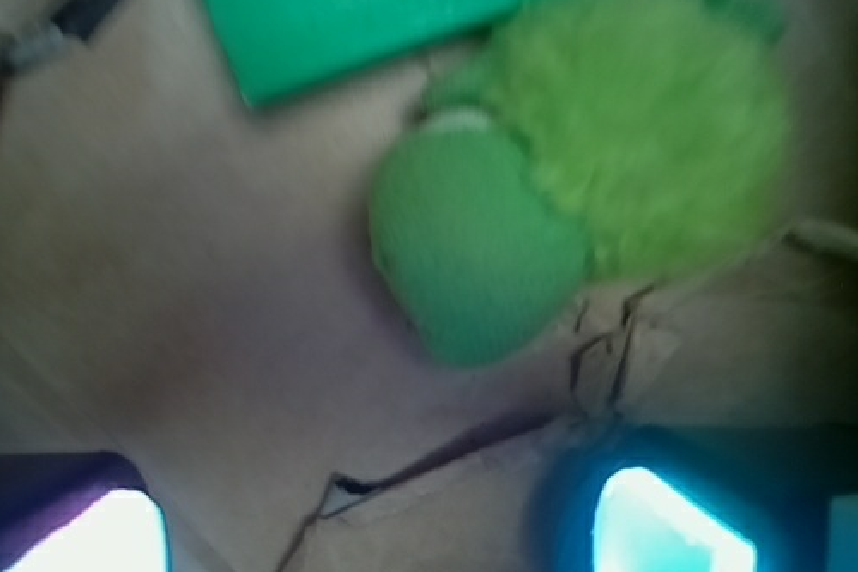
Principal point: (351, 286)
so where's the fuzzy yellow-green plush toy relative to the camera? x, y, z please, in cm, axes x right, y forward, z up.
(3.3, 6.6, 2.3)
